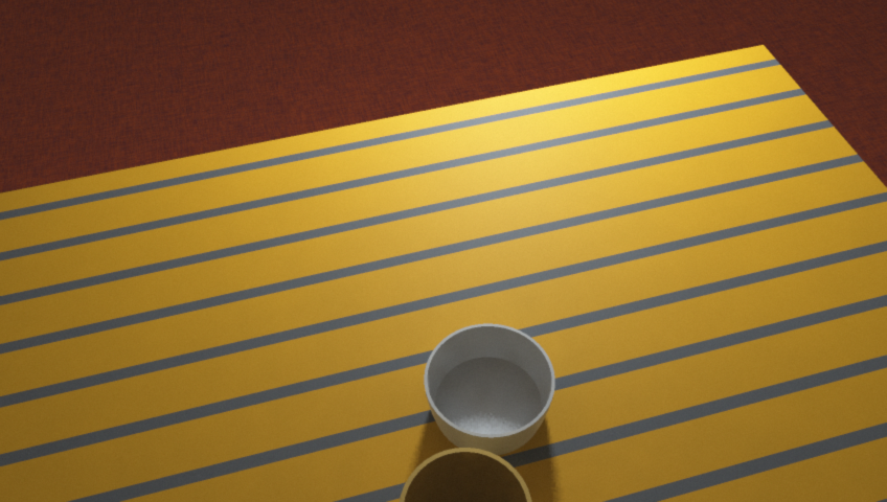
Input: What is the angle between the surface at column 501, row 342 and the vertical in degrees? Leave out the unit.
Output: 8
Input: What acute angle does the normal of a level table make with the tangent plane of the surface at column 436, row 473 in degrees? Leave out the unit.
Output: 8
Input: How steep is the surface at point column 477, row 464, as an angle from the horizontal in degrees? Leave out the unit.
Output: 82
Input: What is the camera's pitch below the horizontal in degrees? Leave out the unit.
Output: 50
